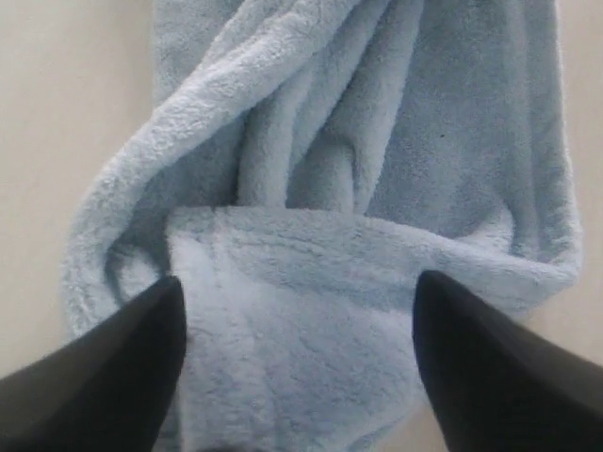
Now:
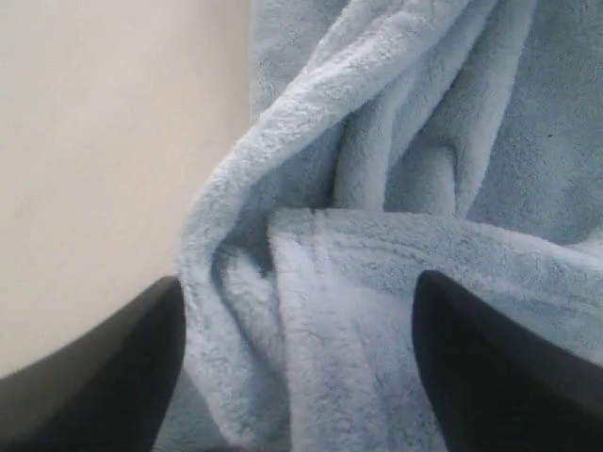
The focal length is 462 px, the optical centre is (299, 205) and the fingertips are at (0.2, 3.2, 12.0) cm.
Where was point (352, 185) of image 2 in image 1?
[254, 182]
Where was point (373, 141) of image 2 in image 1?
[273, 139]
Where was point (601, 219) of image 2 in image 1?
[488, 213]
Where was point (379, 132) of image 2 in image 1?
[278, 130]
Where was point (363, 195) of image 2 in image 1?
[264, 192]
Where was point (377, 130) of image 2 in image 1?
[276, 128]
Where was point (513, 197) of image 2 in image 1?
[410, 193]
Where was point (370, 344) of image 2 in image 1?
[263, 338]
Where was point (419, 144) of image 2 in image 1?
[321, 142]
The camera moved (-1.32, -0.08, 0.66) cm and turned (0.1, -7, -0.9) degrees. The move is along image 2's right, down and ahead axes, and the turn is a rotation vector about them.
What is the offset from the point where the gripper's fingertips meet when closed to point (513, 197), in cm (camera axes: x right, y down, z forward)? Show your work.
In image 1: (410, 193)
Lens distortion: too large to triangulate
Depth ~ 20.8 cm
Right of the camera = (x - centre x) * depth / focal length = (513 - 299) * 20.8 / 462 = 9.6 cm
Down from the camera = (y - centre y) * depth / focal length = (197 - 205) * 20.8 / 462 = -0.4 cm
Offset = (right, down, depth) - fingertips = (9.6, -0.4, 20.8) - (0.2, 3.2, 12.0) = (9.4, -3.6, 8.8) cm
Is that point where the fingertips would close? no
